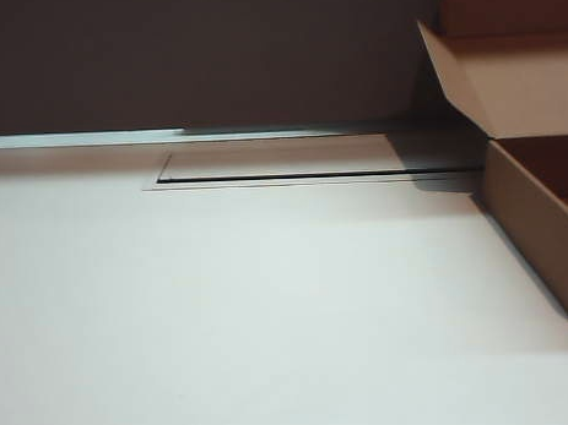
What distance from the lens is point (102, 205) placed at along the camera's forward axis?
56.9 cm

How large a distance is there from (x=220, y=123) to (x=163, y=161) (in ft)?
0.301

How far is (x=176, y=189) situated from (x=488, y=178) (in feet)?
1.022

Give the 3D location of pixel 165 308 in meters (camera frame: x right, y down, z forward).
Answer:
(-0.087, 0.070, 0.401)

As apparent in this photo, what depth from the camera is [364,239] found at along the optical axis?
48.0cm

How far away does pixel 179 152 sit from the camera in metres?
0.700

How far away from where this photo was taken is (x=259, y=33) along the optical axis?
2.167 ft

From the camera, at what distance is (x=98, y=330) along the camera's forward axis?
381 mm

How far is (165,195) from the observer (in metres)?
0.584

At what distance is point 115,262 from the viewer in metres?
0.464

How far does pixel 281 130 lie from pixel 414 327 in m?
0.411

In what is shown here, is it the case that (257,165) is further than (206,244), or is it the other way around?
(257,165)

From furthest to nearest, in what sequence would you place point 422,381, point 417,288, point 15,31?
point 15,31 → point 417,288 → point 422,381

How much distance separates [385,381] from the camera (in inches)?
12.81

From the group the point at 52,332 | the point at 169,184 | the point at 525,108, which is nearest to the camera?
the point at 52,332

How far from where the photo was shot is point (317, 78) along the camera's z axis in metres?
0.687

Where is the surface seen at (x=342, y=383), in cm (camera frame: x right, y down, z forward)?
(3.5, 10.1, 32.5)

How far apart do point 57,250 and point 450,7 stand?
0.483 meters

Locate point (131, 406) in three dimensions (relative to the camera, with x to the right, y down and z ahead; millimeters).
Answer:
(-88, 112, 315)

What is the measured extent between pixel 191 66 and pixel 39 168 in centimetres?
22.4

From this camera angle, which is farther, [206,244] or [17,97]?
[17,97]

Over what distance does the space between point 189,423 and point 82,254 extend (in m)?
0.231

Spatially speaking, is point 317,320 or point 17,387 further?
point 317,320
